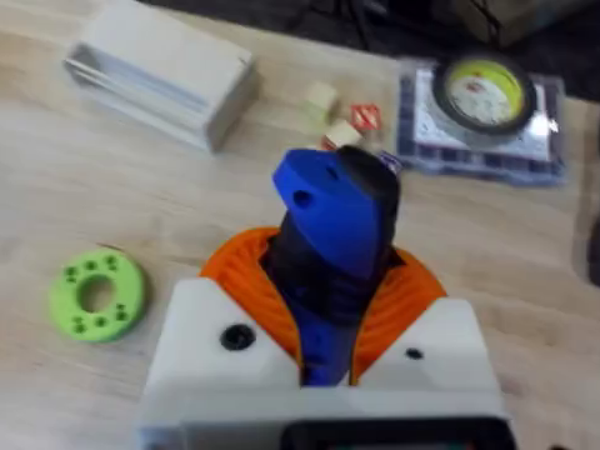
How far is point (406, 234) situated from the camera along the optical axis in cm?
49.3

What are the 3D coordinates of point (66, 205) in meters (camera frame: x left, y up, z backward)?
(0.249, 0.021, -0.502)

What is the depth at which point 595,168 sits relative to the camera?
525 millimetres

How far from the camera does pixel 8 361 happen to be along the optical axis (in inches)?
17.61

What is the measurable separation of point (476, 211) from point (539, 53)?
147.1 centimetres

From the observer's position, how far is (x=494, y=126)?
47.1cm

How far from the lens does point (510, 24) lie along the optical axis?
1.558 m

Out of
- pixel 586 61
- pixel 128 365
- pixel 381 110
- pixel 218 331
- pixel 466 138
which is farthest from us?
pixel 586 61

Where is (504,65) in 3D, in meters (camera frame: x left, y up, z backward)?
(-0.227, 0.177, -0.495)

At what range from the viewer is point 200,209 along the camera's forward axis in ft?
1.646

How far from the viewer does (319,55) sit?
0.574 metres

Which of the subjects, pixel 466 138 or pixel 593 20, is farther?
pixel 593 20

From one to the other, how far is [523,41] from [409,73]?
1430 mm

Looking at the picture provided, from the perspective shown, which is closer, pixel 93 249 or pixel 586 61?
pixel 93 249

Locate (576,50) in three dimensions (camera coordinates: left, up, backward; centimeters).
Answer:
(-103.2, 65.2, -164.7)

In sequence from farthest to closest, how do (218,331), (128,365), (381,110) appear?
(381,110)
(128,365)
(218,331)

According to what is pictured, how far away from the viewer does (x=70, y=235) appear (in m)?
0.490

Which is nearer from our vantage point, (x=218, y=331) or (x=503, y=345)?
(x=218, y=331)

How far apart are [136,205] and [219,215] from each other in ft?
0.294

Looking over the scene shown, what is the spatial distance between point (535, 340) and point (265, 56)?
44.8 centimetres

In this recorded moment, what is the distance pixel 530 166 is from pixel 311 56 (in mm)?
292

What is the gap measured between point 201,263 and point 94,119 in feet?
0.720

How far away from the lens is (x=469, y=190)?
51.2cm
